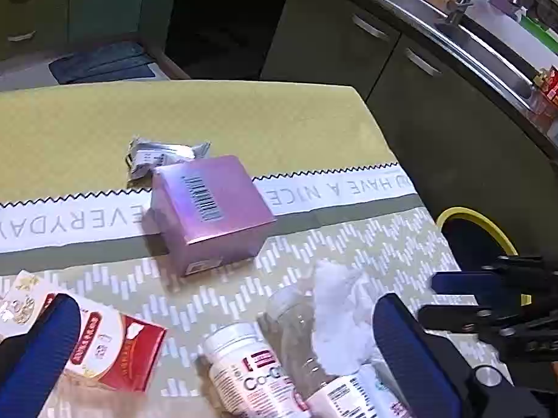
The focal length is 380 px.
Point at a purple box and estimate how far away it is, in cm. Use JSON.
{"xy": [210, 212], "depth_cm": 28.3}
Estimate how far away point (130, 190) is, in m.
0.346
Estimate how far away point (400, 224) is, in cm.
40.5
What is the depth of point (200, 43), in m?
1.485
